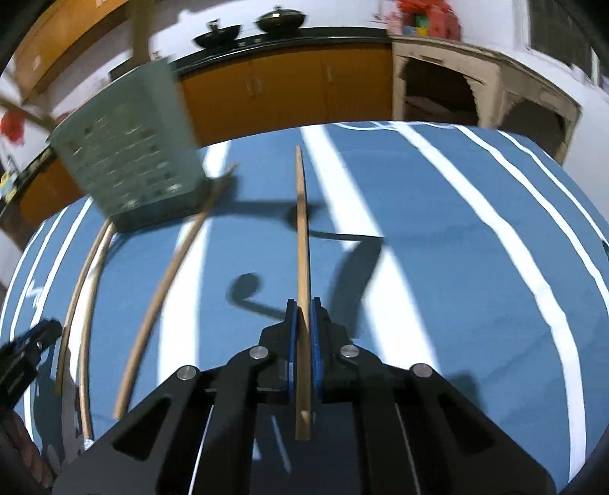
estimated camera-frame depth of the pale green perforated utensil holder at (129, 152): 6 inches.
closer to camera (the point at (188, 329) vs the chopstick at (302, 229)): The point at (188, 329).
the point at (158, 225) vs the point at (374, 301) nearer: The point at (374, 301).
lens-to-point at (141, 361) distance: 5 inches.
